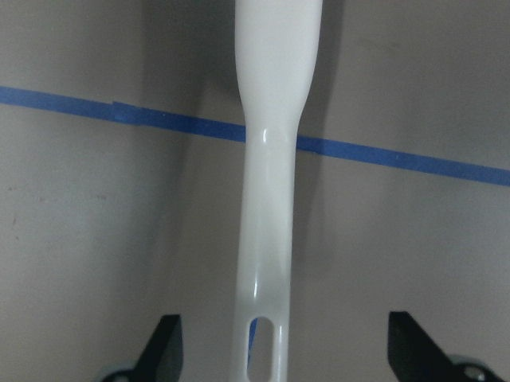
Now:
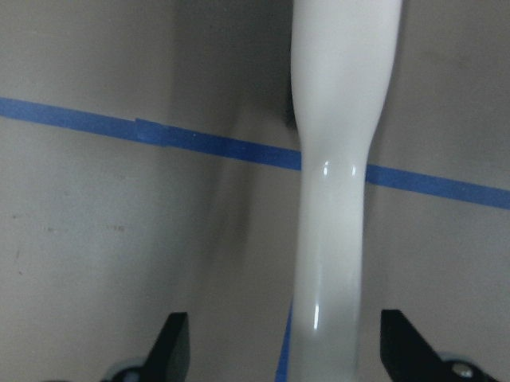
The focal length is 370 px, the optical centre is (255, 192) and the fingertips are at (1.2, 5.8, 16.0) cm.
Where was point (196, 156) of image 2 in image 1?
[166, 133]
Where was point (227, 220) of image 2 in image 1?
[194, 187]
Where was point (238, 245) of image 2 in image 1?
[205, 209]
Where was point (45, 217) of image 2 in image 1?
[36, 189]
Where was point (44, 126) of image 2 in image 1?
[33, 110]
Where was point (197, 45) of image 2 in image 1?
[163, 37]
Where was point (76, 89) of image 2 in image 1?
[60, 77]
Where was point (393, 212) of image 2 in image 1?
[337, 178]
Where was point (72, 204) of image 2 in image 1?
[60, 177]
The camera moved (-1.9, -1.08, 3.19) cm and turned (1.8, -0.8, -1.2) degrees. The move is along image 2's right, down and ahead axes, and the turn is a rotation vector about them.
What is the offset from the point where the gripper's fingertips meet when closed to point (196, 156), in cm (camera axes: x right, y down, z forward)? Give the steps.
Same point in image 1: (166, 133)
Lens distortion: small
Corrected for the turn = (166, 133) rotated by (-1.8, 0.8, 1.2) degrees = (173, 143)
Shift in x = 173 - 196 = -23 px
Pixels from centre = 173 - 255 = -82 px
Depth = (focal length · move right - pixels from centre · move ahead) / shift = (370 · (-1.9) - (-82) · 3.19) / (-23) = (-703 - (-261.58)) / (-23) = -441.42 / (-23) = 19.2 cm
Right of the camera = (x - centre x) · depth / focal length = (196 - 255) · 19.2 / 370 = -3.1 cm
Down from the camera = (y - centre y) · depth / focal length = (156 - 192) · 19.2 / 370 = -1.9 cm
From the fingertips = (right, down, depth) - fingertips = (-3.1, -1.9, 19.2) - (1.2, 5.8, 16.0) = (-4.3, -7.7, 3.2) cm
Would closing now pinch that exact spot? no
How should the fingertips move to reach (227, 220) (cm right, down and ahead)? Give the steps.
Same point in image 1: (194, 187)
Lens distortion: small
Corrected for the turn = (194, 187) rotated by (-1.8, 0.8, 1.2) degrees = (199, 197)
Shift in x = 199 - 227 = -28 px
Pixels from centre = 199 - 255 = -56 px
Depth = (focal length · move right - pixels from centre · move ahead) / shift = (370 · (-1.9) - (-56) · 3.19) / (-28) = (-703 - (-178.64)) / (-28) = -524.36 / (-28) = 18.7 cm
Right of the camera = (x - centre x) · depth / focal length = (227 - 255) · 18.7 / 370 = -1.4 cm
Down from the camera = (y - centre y) · depth / focal length = (220 - 192) · 18.7 / 370 = 1.4 cm
From the fingertips = (right, down, depth) - fingertips = (-1.4, 1.4, 18.7) - (1.2, 5.8, 16.0) = (-2.6, -4.4, 2.7) cm
Would closing now pinch that exact spot? no
